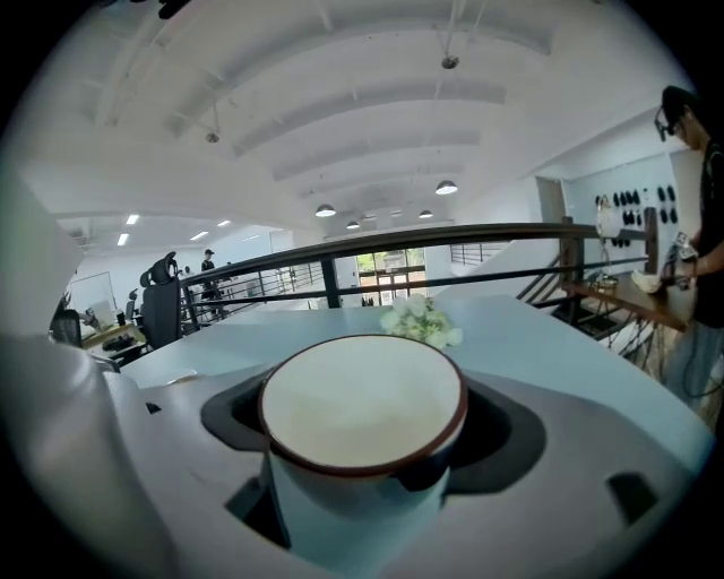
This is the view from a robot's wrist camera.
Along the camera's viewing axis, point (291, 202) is 5.04 m out.
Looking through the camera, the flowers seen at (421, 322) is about 0.32 m away.
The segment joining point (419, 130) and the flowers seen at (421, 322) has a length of 4.37 m.
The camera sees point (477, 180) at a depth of 3.74 m.
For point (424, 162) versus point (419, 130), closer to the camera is point (419, 130).
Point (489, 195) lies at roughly 3.51 m from the camera.
